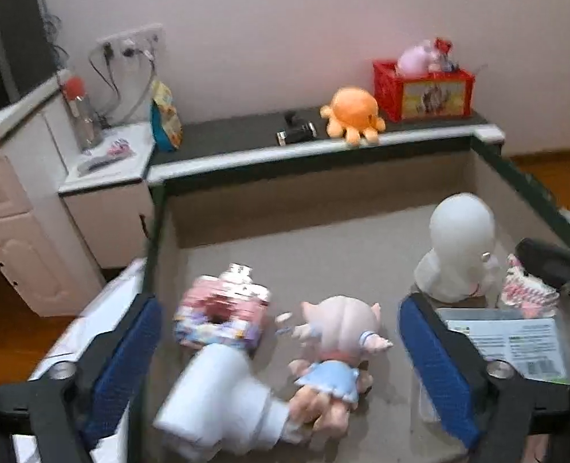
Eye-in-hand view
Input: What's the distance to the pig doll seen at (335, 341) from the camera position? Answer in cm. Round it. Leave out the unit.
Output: 17
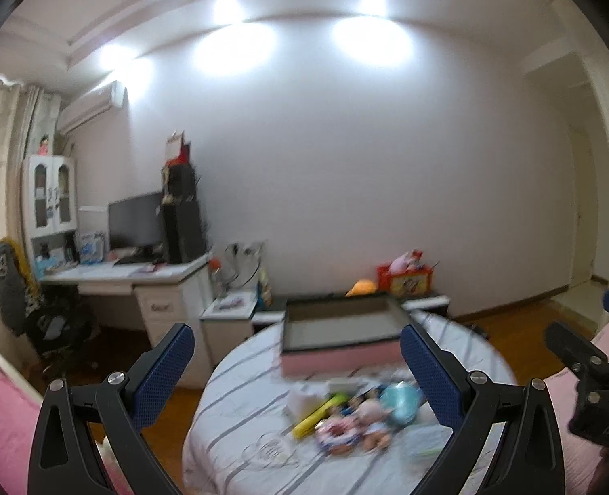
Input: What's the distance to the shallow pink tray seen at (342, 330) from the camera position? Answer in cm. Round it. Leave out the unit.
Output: 55
